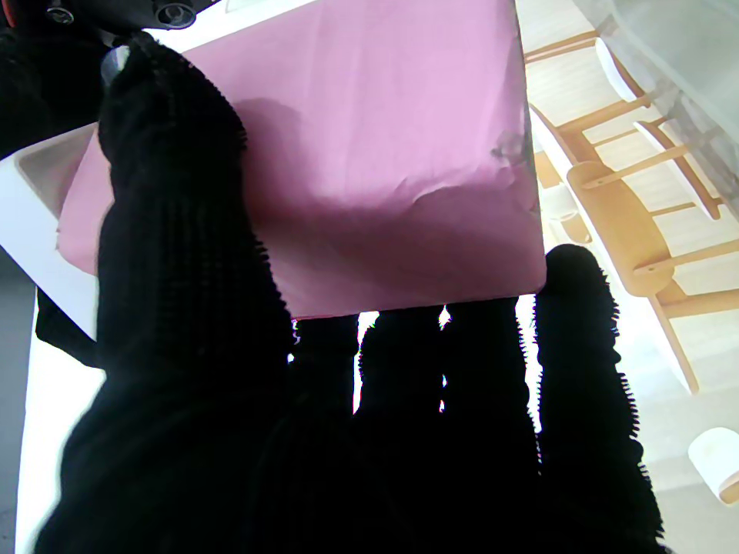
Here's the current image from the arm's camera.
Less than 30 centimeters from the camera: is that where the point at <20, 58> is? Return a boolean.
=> True
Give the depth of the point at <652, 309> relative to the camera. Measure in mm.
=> Somewhere near 375 millimeters.
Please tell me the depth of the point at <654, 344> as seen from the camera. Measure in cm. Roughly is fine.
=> That's 36 centimeters.
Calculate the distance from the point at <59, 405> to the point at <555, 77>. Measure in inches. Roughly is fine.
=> ~35 inches
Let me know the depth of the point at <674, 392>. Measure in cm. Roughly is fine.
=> That's 34 centimeters.
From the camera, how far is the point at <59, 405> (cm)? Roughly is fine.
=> The point at <59, 405> sits about 68 centimeters away.
